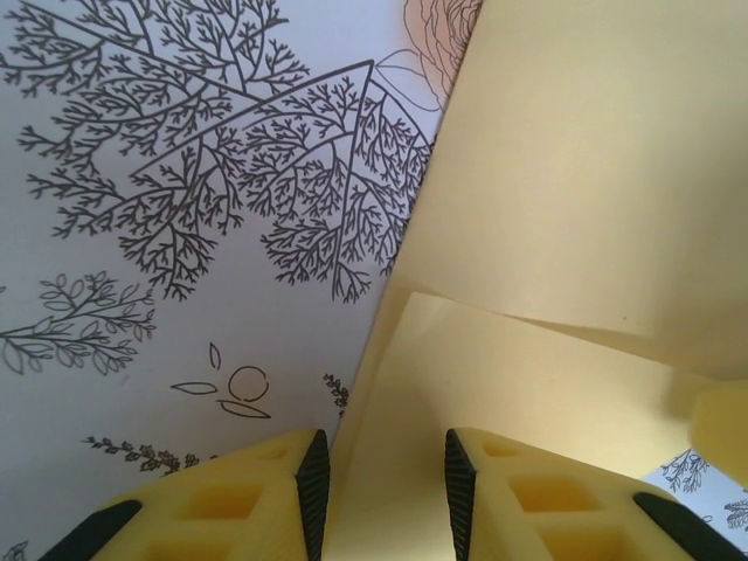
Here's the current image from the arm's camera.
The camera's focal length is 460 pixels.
**The sheet near column 561, row 175 sits on which side of the fingers, left or right? Reply in plain English.**
Hmm, right.

**For the tool to point directly at the sheet near column 561, row 175, does it move up or down in the camera picture? Reply in plain English.**
Shift up.

